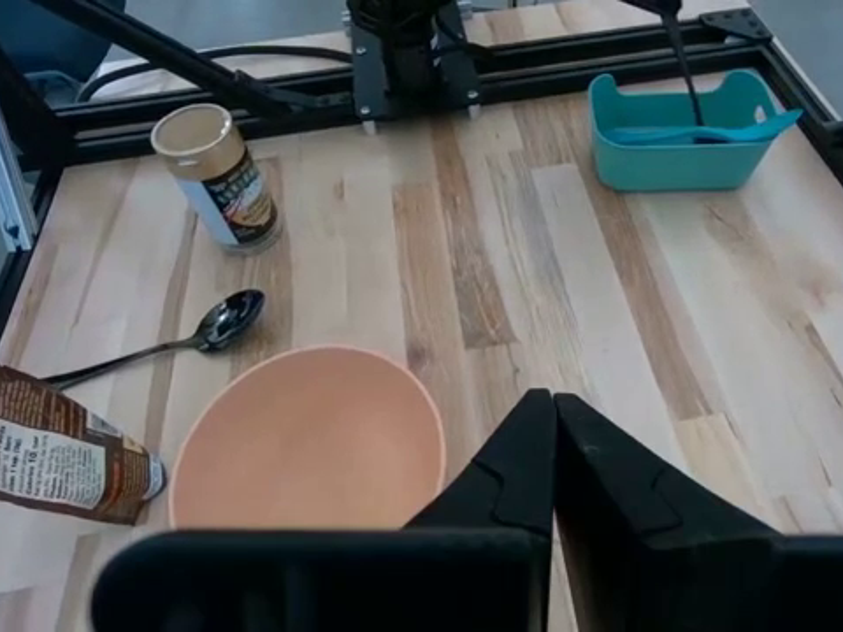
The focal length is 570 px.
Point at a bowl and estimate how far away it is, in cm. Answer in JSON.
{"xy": [315, 445], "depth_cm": 37.2}
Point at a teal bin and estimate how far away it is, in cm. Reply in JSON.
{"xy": [673, 164], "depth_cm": 47.7}
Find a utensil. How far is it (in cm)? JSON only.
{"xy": [229, 318], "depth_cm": 43.0}
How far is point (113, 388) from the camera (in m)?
0.422
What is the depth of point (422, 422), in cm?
33.8
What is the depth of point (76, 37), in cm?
122.2
